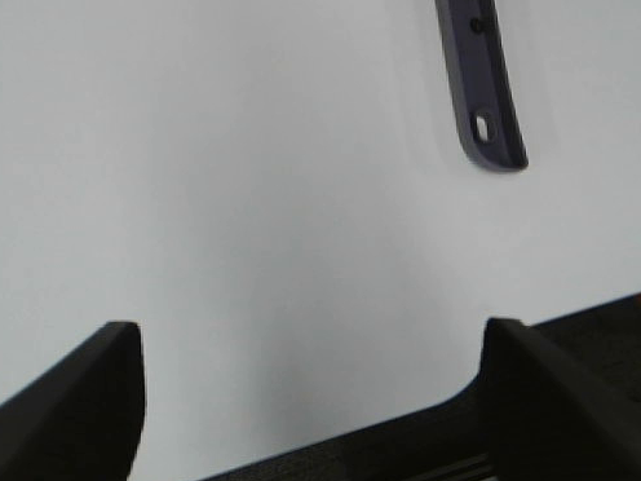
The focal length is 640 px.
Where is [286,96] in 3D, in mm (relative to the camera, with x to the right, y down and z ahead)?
(-20, -86, 374)

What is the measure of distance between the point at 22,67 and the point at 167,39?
0.086 meters

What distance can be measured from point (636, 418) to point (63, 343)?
0.318 meters

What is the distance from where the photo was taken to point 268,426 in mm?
343

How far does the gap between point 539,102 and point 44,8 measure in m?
0.303

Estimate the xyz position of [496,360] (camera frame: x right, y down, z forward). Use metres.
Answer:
(0.031, 0.021, 0.113)

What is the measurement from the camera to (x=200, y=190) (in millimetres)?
363

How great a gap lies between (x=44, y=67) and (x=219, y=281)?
166mm

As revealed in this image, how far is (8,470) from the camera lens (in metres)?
0.073

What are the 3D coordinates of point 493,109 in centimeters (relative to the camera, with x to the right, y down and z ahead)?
(10.2, -7.8, 37.5)

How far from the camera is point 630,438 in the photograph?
0.081 m

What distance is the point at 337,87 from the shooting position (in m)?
0.376

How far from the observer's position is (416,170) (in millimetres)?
369

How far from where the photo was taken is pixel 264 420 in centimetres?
34.3

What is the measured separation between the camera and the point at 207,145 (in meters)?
0.368

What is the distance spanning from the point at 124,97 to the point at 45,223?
8.5 centimetres

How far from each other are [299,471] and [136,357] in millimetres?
904

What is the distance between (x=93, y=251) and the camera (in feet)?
1.166
